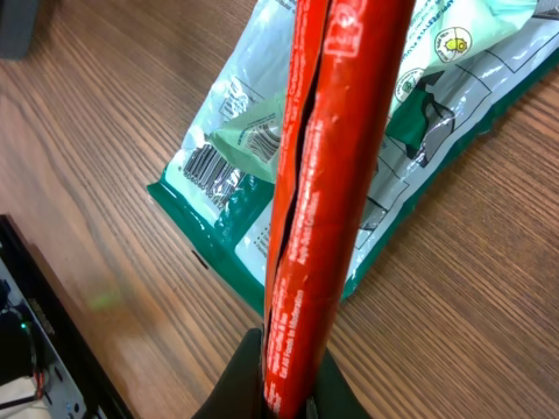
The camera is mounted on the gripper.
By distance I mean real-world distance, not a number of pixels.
the point at x=146, y=163 / the point at x=4, y=270 distance:
0.229 m
camera range to the point at x=66, y=208:
0.352 m
extra depth of the point at x=62, y=398 over the point at x=153, y=104:
0.071 m
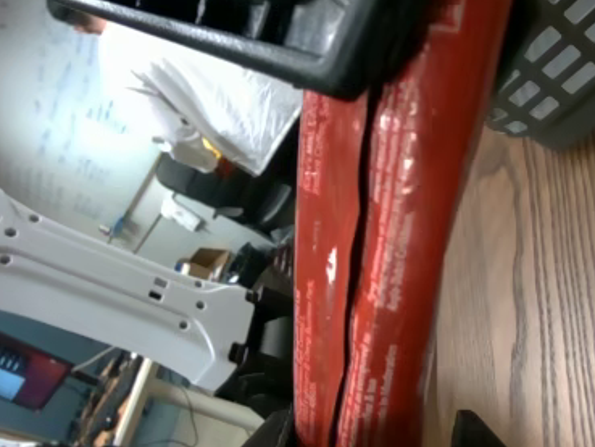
the point at x=78, y=66 / the point at x=155, y=247 distance:
1.255 m
camera range to the point at x=81, y=110:
3.157 m
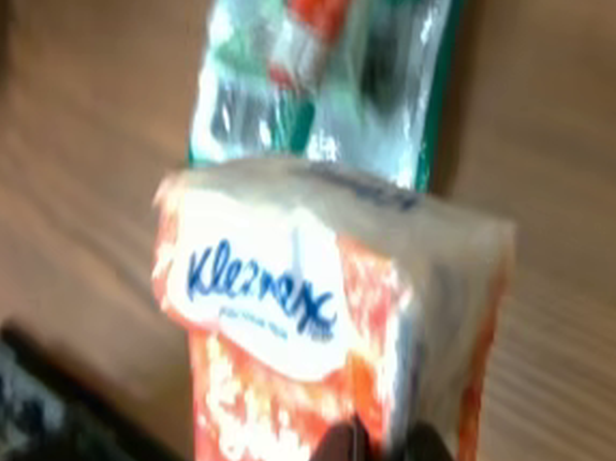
the point at x=522, y=254 / the point at x=383, y=26 distance:
0.109 m
camera range to the point at x=400, y=455:
0.089 m
